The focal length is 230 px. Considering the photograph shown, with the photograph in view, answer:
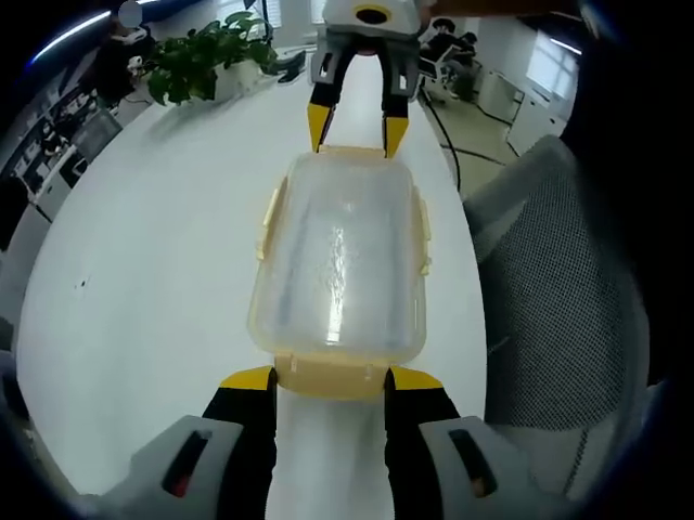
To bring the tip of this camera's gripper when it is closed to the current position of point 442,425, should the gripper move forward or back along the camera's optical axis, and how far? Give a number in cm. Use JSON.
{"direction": "back", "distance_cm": 6.8}

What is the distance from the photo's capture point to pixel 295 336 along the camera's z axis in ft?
0.531

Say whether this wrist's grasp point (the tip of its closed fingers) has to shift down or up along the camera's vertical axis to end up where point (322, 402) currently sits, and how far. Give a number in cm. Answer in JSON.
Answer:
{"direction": "down", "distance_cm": 6.9}

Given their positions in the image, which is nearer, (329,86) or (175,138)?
(329,86)

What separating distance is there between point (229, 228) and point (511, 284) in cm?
34.4

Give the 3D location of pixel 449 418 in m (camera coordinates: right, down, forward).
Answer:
(0.039, 0.056, 0.061)

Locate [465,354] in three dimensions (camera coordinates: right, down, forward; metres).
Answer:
(0.122, 0.092, 0.190)

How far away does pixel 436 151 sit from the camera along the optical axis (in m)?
0.349

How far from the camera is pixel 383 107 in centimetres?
17.1

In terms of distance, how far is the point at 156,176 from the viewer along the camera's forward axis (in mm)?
315

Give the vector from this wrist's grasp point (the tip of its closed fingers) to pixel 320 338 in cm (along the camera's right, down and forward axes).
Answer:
(-1.3, 0.6, 3.9)

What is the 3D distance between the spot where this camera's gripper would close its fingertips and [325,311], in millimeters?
51

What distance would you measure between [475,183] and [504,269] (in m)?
1.740

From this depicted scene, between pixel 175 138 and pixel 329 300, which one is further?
pixel 175 138

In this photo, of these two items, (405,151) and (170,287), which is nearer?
(170,287)

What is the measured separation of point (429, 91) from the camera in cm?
240.9

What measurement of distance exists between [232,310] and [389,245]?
162 millimetres

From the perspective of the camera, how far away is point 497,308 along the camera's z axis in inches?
8.85

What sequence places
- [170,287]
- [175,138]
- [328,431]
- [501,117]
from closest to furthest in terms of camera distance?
[328,431], [170,287], [175,138], [501,117]

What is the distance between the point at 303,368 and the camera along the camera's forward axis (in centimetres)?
11.0

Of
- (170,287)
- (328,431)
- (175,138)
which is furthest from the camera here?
(175,138)

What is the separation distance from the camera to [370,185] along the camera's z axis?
0.202 metres

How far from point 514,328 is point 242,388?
10.30 inches

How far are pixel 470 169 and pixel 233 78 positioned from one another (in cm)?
190.0

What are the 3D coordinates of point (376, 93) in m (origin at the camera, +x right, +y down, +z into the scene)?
(0.091, -0.438, 0.475)

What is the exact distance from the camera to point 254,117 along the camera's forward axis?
39.8 centimetres

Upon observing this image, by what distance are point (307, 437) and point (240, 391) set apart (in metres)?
0.120
